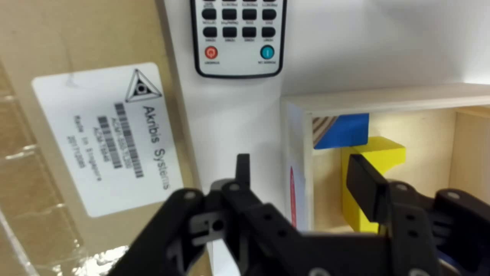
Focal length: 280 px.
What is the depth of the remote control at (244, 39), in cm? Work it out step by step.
True size ≈ 5.2 cm
Endpoints: (193, 39), (283, 39)
Apparent size = 283 - 193 = 90 px
Depth = focal length · true size / apparent size = 280 · 5.2 / 90 = 16.2 cm
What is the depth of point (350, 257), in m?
0.086
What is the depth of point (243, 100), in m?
0.192
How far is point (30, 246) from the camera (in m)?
0.145
